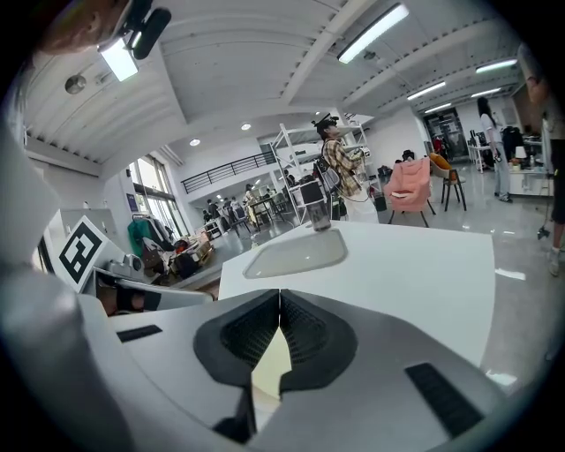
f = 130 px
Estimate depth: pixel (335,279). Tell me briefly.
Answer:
Depth: 284 millimetres.
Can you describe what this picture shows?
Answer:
A wide-angle view past a gripper's dark fingers shows a white table in a bright, busy indoor workspace with people, chairs and shelves in the background.
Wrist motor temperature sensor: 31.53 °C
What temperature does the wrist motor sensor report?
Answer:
31.53 °C
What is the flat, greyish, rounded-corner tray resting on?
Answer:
A white table
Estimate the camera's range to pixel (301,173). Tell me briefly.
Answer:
Around 1925 millimetres.
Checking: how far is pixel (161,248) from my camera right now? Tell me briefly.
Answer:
2189 millimetres or so.
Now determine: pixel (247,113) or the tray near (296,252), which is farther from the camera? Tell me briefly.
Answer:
I think pixel (247,113).
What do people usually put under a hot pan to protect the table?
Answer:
A trivet
